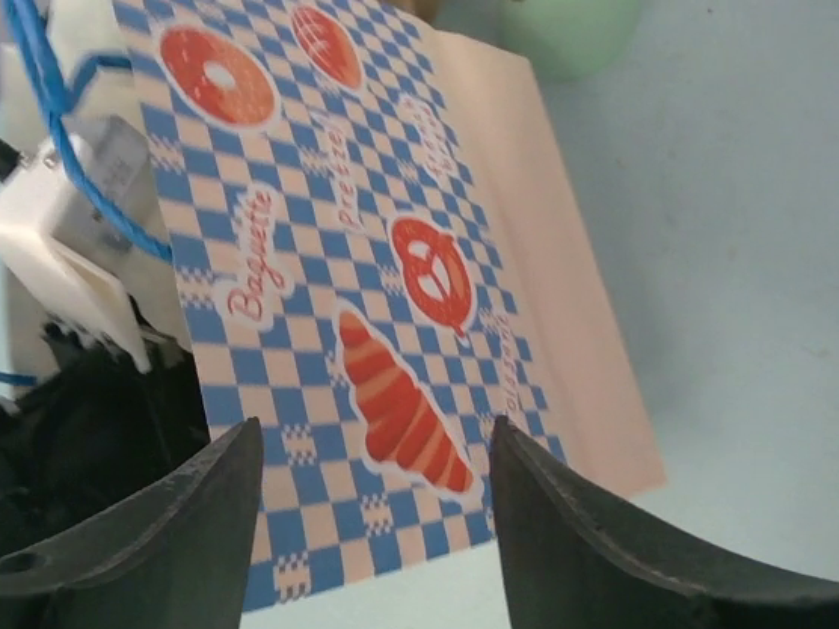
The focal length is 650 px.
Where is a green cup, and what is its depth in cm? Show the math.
Location: (569, 33)
Edge pixels: (501, 40), (626, 40)
Size in the image = 626 − 501 = 125 px
True size ≈ 9.5 cm
Depth = focal length × true size ÷ size in the image = 650 × 9.5 ÷ 125 = 49.4 cm
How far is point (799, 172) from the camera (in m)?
0.465
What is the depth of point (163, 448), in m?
0.207
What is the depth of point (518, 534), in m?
0.119
